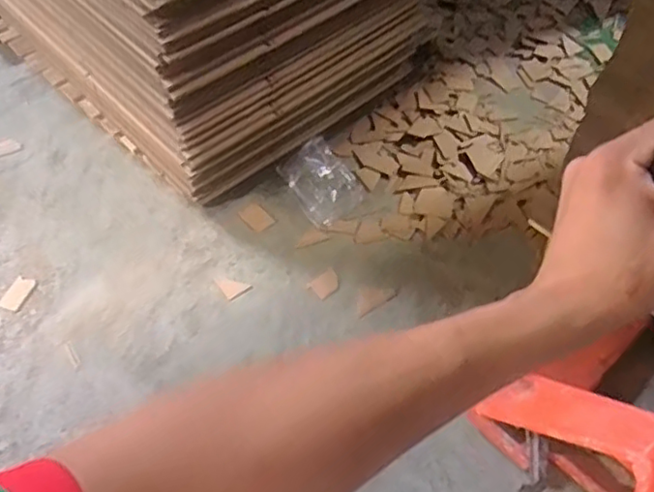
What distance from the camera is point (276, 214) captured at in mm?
1884

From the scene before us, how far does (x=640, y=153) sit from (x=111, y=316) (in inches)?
63.58

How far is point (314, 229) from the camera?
1.834 metres

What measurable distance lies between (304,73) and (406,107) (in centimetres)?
53.3

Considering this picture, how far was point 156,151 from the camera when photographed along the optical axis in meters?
1.946

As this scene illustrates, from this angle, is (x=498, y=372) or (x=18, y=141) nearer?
(x=498, y=372)

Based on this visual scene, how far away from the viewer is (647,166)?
29.8 centimetres

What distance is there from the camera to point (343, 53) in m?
1.724

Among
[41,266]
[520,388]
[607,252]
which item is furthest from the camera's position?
[41,266]

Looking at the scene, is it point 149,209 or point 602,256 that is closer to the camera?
point 602,256

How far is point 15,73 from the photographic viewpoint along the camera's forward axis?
2530 millimetres

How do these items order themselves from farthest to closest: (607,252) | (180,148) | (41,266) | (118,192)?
1. (118,192)
2. (41,266)
3. (180,148)
4. (607,252)

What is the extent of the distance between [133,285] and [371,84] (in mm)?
948

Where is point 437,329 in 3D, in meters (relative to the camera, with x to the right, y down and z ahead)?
(0.055, 0.041, 0.303)

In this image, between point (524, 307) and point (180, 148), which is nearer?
point (524, 307)

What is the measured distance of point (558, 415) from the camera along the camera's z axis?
1186 mm

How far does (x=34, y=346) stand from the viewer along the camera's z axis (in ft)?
5.452

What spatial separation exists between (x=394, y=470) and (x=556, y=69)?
1.573 metres

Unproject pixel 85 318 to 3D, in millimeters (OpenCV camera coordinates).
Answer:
(-669, 200, 1702)

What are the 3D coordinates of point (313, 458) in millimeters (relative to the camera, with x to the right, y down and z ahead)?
(-6, 94, 273)

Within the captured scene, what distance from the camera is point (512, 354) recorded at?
304 millimetres

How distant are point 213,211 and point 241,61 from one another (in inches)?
20.41

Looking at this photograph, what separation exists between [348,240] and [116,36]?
829 mm
